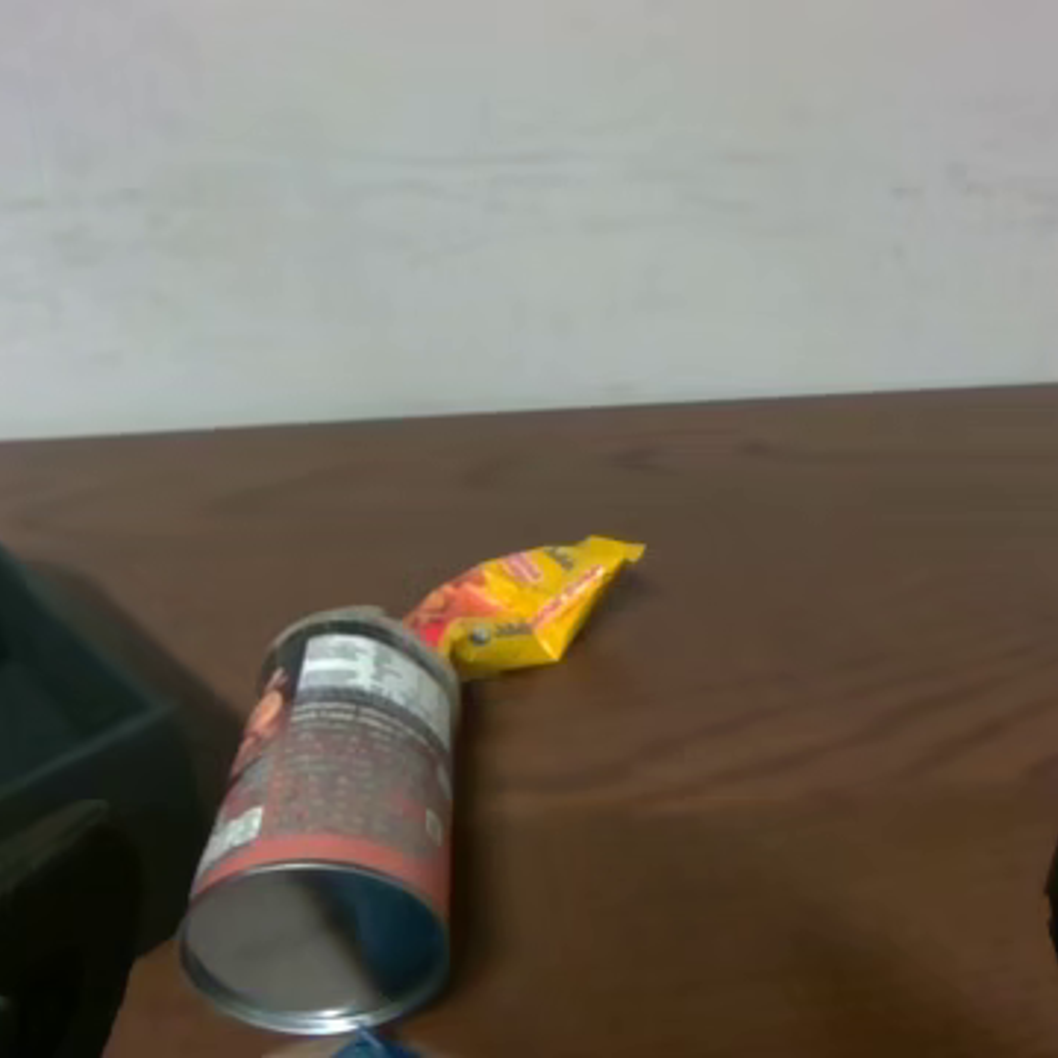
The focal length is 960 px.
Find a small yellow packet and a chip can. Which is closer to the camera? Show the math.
Small yellow packet: pixel (504, 615), depth ≈ 37.6 cm
Chip can: pixel (312, 936), depth ≈ 23.2 cm
Depths: 23.2 < 37.6
Closer: chip can
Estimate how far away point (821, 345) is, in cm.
60.2
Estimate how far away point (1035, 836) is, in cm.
31.0
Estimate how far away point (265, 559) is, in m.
0.461
